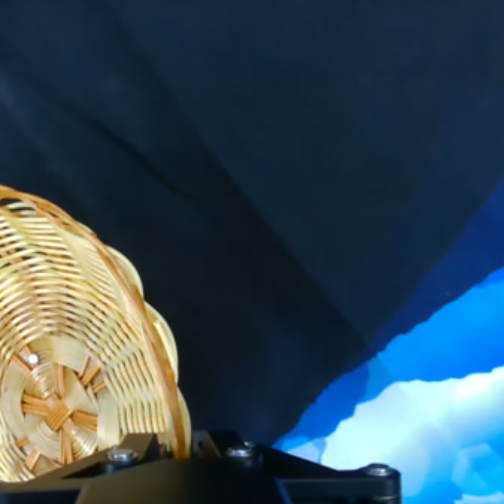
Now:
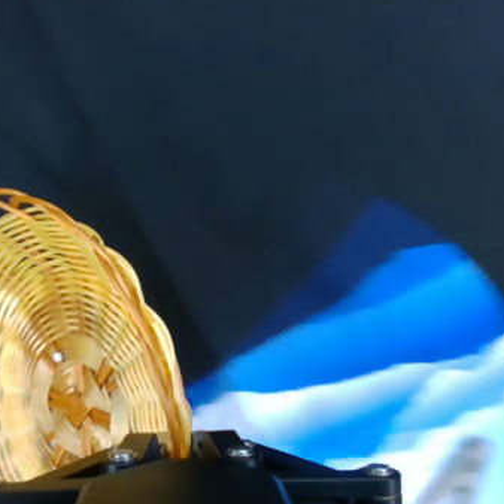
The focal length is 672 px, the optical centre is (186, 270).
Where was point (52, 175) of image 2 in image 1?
[134, 150]
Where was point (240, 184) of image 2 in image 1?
[362, 118]
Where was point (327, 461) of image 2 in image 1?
out of view
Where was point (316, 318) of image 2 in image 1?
[491, 275]
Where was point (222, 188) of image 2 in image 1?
[340, 128]
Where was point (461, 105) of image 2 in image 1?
out of view
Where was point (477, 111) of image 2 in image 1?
out of view
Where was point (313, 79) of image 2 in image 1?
out of view
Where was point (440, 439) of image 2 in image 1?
out of view
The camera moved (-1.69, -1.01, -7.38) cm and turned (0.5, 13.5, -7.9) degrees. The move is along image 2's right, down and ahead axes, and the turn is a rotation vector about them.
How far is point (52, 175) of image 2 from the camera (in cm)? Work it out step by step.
Same point in image 1: (134, 150)
Lens distortion: small
With the camera's turn undone = (134, 150) rotated by (-0.5, -13.5, 7.9) degrees = (-13, 133)
Shift in x = -13 - 52 = -65 px
Pixels from centre = -13 - 186 = -199 px
Depth = (focal length * move right - pixels from centre * move ahead) / shift = (672 * (-1.69) - (-199) * (-7.38)) / (-65) = (-1135.68 - 1468.62) / (-65) = -2604.3 / (-65) = 40.1 cm
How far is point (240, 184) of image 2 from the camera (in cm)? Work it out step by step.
Same point in image 1: (362, 118)
Lens distortion: small
With the camera's turn undone = (362, 118) rotated by (-0.5, -13.5, 7.9) degrees = (218, 143)
Shift in y = 143 - 184 = -41 px
Pixels from centre = 143 - 270 = -127 px
Depth = (focal length * move down - pixels from centre * move ahead) / shift = (672 * (-1.01) - (-127) * (-7.38)) / (-41) = (-678.72 - 937.26) / (-41) = -1615.98 / (-41) = 39.4 cm
